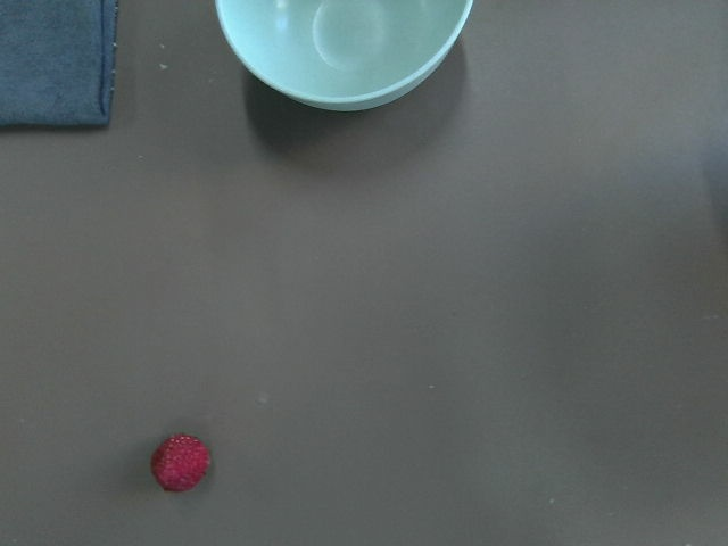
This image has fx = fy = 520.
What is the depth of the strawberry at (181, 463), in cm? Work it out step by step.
Physical size ≈ 3.0 cm
Edge pixels: (161, 443), (198, 480)
Size in the image = √((198 − 161)² + (480 − 443)²) = 52 px
Distance = focal length × physical size / size in the image = 520 × 3.0 / 52 = 30.0 cm
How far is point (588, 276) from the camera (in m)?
0.30
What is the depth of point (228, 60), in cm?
33.4
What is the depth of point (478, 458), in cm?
30.2
